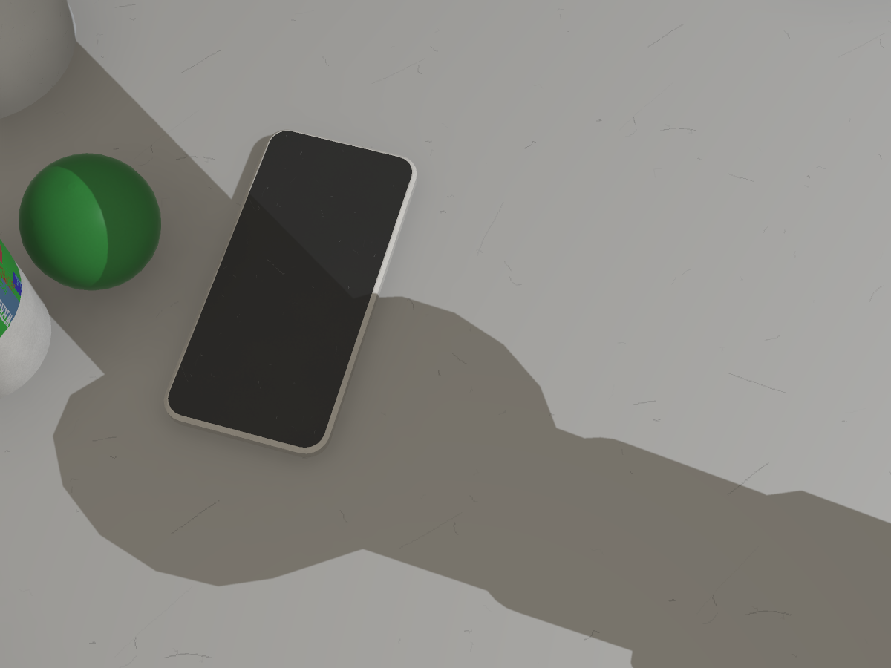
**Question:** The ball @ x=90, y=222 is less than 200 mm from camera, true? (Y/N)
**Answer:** N

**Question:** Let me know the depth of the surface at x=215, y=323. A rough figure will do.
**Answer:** 497 mm

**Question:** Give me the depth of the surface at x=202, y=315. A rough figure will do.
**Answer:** 498 mm

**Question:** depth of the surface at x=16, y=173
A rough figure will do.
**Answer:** 536 mm

